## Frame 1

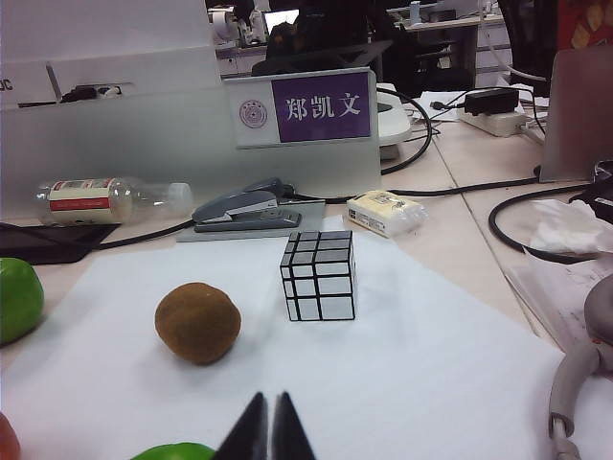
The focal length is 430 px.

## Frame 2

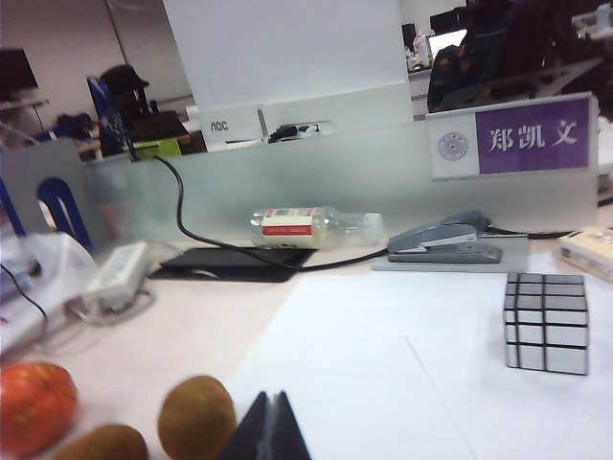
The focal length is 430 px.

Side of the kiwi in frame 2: left.
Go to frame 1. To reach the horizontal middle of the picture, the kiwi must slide right.
